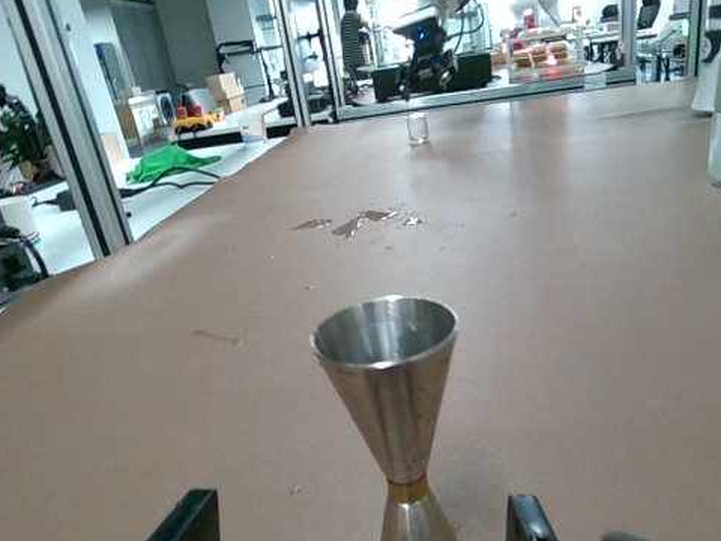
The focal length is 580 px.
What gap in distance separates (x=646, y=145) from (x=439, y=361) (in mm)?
893

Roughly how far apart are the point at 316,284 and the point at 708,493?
0.390 m

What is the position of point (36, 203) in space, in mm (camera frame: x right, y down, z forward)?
(-695, -142, 1306)

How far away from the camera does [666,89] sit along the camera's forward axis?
1.516m

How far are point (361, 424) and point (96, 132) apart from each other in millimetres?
646

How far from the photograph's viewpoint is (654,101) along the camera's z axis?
53.26 inches

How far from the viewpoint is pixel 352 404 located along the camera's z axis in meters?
0.181

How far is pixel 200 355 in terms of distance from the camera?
46.0cm

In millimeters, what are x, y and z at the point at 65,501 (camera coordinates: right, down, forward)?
(-160, 126, 317)

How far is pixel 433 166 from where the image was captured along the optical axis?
102.3cm

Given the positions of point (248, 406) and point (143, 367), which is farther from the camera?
point (143, 367)

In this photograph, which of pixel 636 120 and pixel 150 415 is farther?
pixel 636 120

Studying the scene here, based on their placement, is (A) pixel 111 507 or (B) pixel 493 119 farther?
(B) pixel 493 119

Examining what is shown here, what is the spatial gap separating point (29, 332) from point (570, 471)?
0.508 meters

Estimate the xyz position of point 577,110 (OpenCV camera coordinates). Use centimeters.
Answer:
(51.9, -38.1, 138.3)

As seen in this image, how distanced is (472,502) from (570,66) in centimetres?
254.4

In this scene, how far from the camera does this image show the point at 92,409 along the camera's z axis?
408 millimetres

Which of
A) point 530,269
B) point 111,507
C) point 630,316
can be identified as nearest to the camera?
point 111,507

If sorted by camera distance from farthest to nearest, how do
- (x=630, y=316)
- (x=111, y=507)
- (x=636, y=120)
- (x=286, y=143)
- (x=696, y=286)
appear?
(x=286, y=143), (x=636, y=120), (x=696, y=286), (x=630, y=316), (x=111, y=507)

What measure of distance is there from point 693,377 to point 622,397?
0.046 metres

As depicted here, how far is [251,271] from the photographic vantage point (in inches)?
25.17

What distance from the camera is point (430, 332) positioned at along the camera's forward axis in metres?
0.193

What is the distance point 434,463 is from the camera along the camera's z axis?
295 mm
